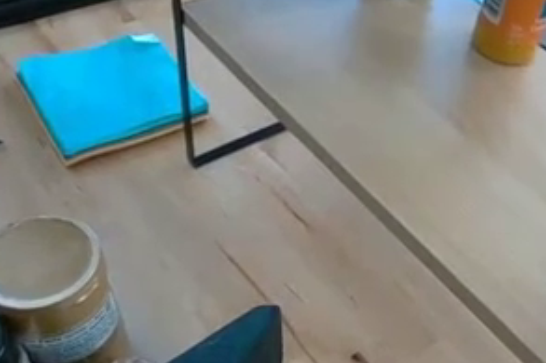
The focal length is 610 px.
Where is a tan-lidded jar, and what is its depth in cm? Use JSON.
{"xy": [43, 283], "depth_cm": 29.5}
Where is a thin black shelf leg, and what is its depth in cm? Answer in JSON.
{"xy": [258, 134], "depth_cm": 54.3}
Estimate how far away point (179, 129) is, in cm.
53.3
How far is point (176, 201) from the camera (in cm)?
48.1
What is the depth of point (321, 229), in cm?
48.5
